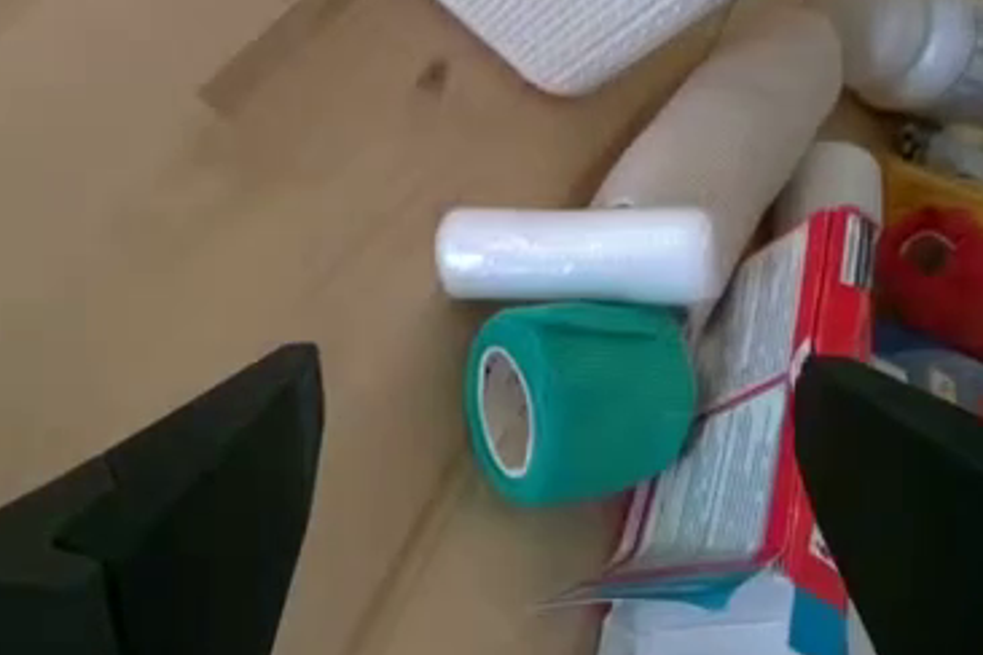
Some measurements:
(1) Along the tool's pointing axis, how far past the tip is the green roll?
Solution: 93 mm.
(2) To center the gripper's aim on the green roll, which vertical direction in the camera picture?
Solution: Down.
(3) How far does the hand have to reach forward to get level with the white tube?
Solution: 123 mm.
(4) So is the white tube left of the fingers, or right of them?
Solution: Right.
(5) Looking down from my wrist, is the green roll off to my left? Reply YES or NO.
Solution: NO.
